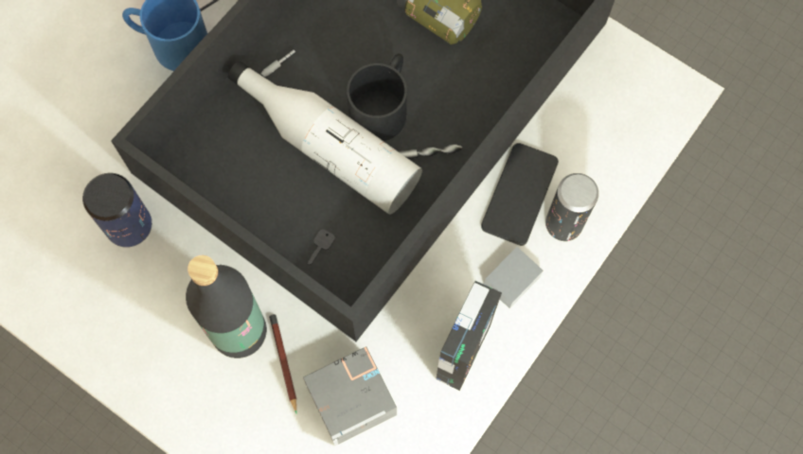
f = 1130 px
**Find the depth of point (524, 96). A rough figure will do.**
5 ft

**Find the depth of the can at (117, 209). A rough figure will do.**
5 ft

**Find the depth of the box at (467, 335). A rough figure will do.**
4 ft

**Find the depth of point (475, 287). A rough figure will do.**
4 ft

